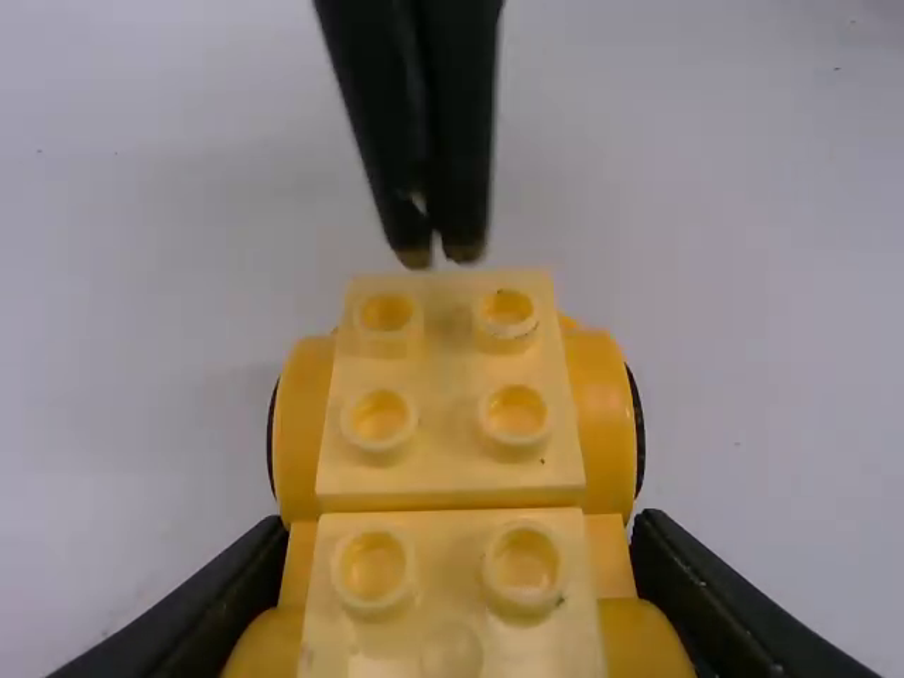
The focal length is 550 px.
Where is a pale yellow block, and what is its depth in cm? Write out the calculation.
Location: (462, 338)
Opposite edges: (330, 393), (570, 387)
Size in pixels = √((570 - 330)² + (393 - 387)²) = 240 px
Actual size ≈ 3.1 cm
Depth = focal length · actual size / size in pixels = 550 · 3.1 / 240 = 7.1 cm
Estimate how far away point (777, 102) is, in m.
0.191
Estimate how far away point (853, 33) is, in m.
0.219
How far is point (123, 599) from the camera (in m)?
0.098
